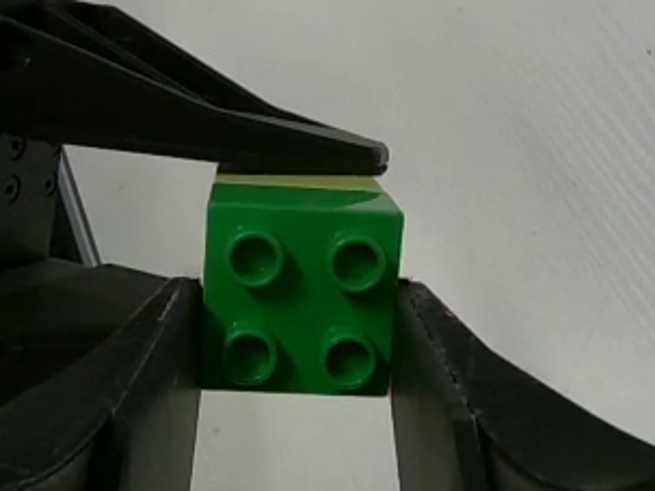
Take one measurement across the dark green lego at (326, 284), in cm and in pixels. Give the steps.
Physical size ≈ 3.1 cm
Opposite edges: (203, 281), (396, 287)
Size in pixels = √((396 - 203)² + (287 - 281)²) = 193 px
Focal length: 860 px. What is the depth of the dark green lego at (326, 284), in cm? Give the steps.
Distance = focal length × physical size / size in pixels = 860 × 3.1 / 193 = 13.8 cm
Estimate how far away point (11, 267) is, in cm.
19.2
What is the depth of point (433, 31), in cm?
40.7
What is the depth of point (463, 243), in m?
0.377
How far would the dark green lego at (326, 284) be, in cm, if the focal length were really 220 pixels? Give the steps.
Distance = focal length × physical size / size in pixels = 220 × 3.1 / 193 = 3.5 cm
